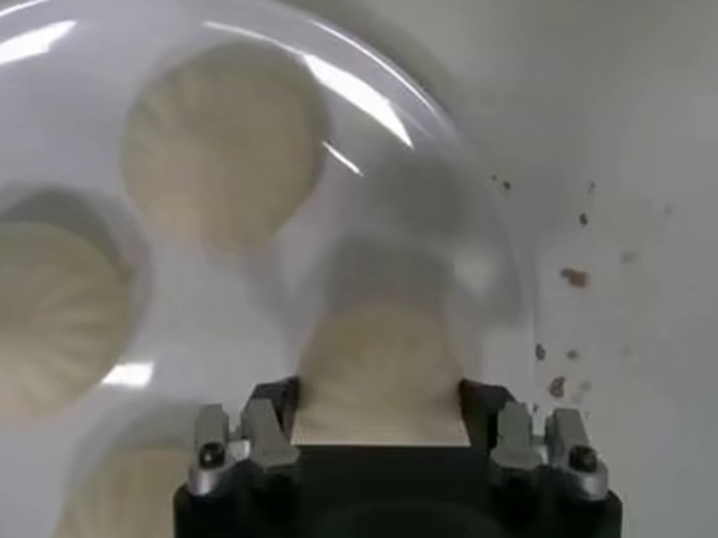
The camera sees the spot at pixel <279, 344> at a depth of 10.2 in.
Measured from the camera, the spot at pixel <101, 347> is 9.1 in away.
In the real scene, the spot at pixel <554, 238> and the spot at pixel <689, 277> are separated by 3.1 in, point to point.
